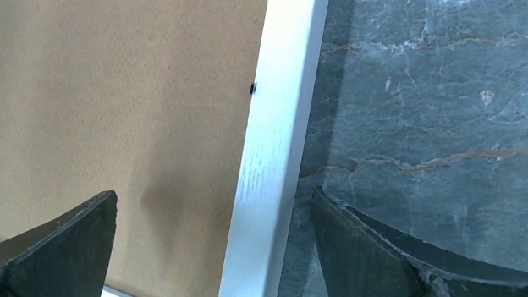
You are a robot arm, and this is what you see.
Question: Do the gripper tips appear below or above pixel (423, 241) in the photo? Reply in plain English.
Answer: The gripper tips appear above pixel (423, 241) in the photo.

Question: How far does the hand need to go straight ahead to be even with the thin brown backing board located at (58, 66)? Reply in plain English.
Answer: In the gripper's forward direction, the gap from the tips to the thin brown backing board located at (58, 66) measures 7.4 cm.

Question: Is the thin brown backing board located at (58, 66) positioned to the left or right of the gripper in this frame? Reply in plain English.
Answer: From the hand's current position, the thin brown backing board located at (58, 66) is to the left.

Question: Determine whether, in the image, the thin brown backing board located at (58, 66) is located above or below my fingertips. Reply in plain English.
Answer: In the image, the thin brown backing board located at (58, 66) is above the fingertips.

